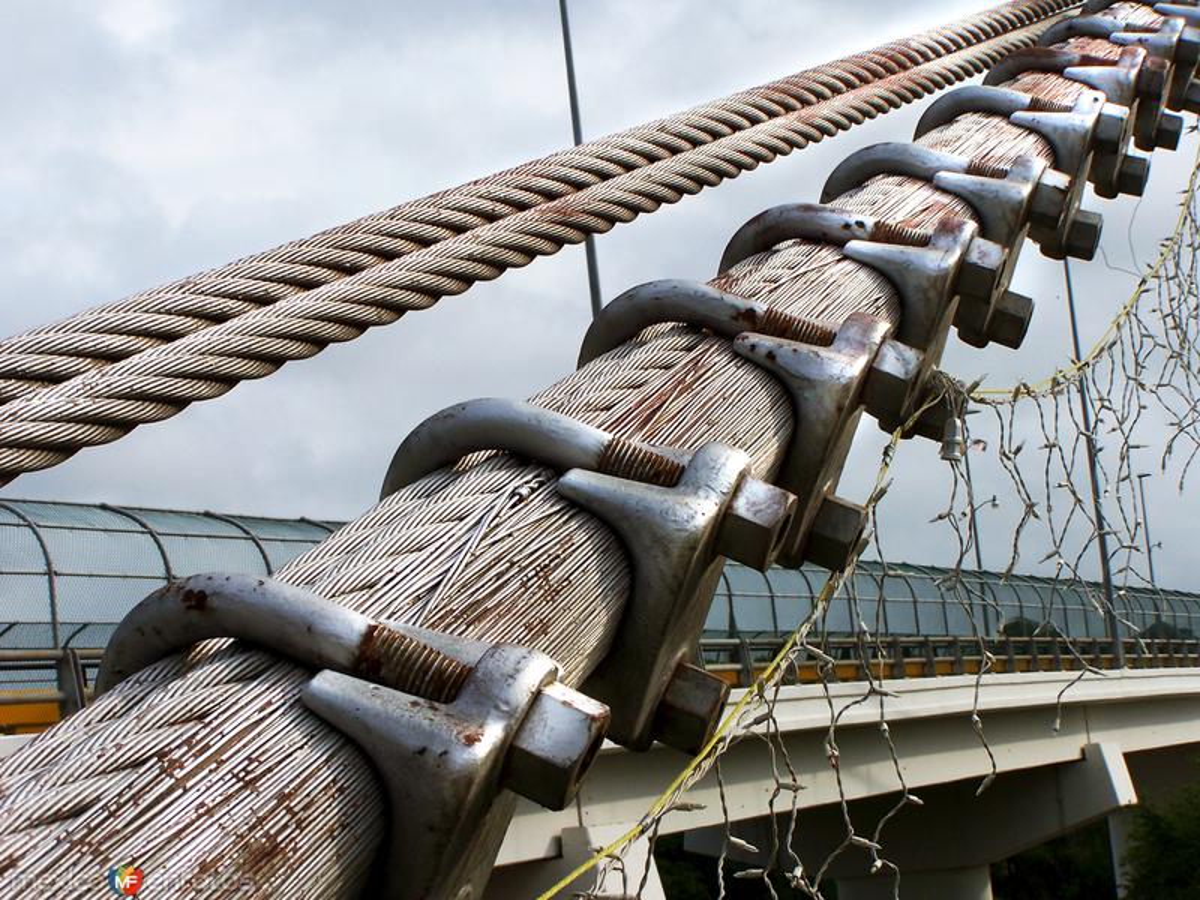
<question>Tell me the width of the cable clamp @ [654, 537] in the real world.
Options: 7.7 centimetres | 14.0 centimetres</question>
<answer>14.0 centimetres</answer>
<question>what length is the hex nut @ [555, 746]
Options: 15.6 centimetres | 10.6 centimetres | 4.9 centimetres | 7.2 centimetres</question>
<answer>4.9 centimetres</answer>
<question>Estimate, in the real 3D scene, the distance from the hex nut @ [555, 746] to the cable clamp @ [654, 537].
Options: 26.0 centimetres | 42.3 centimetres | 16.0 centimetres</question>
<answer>16.0 centimetres</answer>
